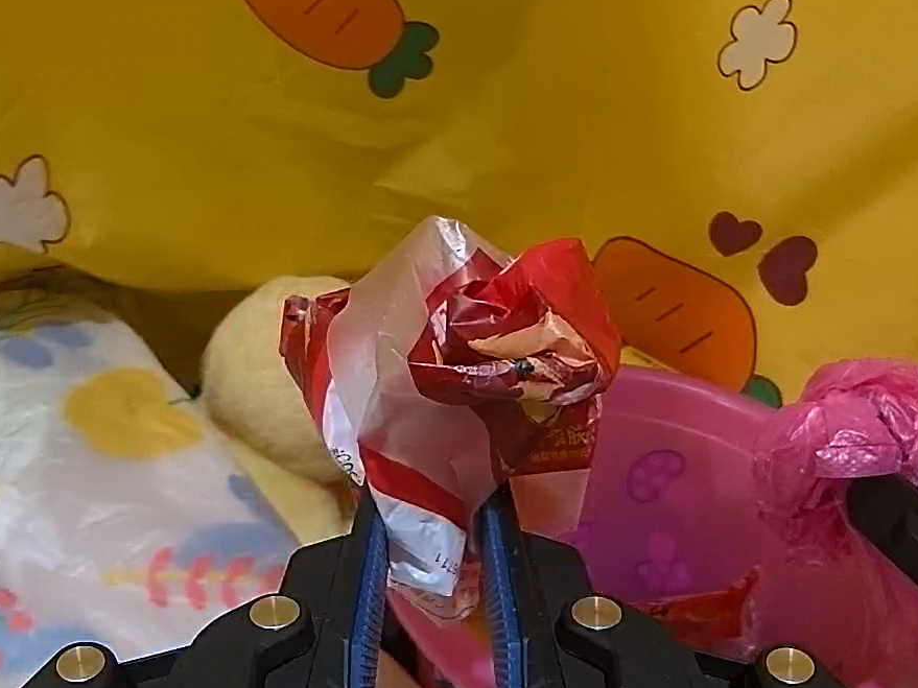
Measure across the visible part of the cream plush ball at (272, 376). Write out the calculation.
Actual size: about 11.9 cm
Opposite edges: (272, 460), (273, 280)
Apparent size = sqrt((273 - 272)^2 + (460 - 280)^2) = 180 px
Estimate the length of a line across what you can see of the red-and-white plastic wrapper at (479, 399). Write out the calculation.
Actual size: about 5.2 cm
Opposite edges: (343, 467), (616, 332)
Apparent size = sqrt((616 - 343)^2 + (467 - 332)^2) = 305 px
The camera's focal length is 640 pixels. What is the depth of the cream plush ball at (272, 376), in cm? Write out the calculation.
Distance = focal length * actual size / apparent size = 640 * 11.9 / 180 = 42.3 cm
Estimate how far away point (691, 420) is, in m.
0.340
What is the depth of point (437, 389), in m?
0.100
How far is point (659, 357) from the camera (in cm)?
48.7
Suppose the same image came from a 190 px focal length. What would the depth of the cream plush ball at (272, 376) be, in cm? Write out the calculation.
Distance = focal length * actual size / apparent size = 190 * 11.9 / 180 = 12.6 cm
